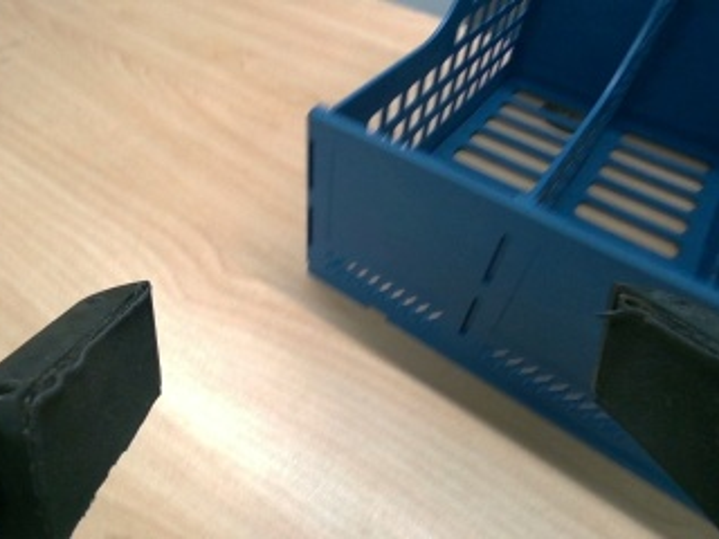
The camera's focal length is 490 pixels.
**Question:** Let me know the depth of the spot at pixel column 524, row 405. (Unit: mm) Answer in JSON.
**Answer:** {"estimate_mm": 216}

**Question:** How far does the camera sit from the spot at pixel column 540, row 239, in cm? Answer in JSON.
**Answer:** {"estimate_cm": 15.9}

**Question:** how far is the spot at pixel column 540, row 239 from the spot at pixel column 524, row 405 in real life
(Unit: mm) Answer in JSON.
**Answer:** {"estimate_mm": 90}

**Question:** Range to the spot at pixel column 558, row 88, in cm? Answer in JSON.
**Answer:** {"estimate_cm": 37.3}

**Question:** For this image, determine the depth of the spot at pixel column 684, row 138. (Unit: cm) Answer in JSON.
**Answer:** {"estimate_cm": 35.0}

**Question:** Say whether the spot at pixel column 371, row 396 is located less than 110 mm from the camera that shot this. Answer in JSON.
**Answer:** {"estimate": false}

